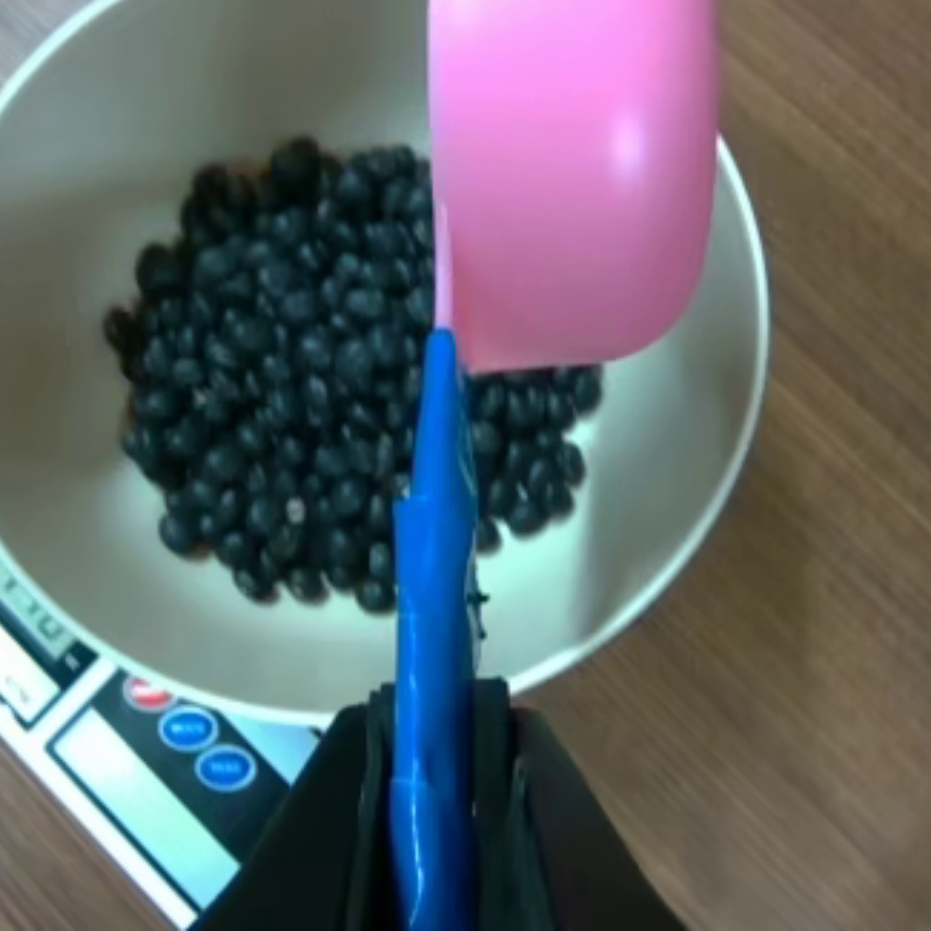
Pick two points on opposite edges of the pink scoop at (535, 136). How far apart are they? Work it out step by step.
True size ≈ 3.3 cm
Edge pixels: (433, 136), (714, 136)
Size in the image = 714 − 433 = 281 px
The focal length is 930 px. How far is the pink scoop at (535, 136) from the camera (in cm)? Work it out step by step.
Depth = focal length × true size / size in the image = 930 × 3.3 / 281 = 10.9 cm
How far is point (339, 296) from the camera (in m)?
0.231
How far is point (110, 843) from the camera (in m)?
0.241
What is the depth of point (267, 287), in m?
0.231
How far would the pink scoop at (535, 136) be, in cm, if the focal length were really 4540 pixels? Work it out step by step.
Depth = focal length × true size / size in the image = 4540 × 3.3 / 281 = 53.3 cm
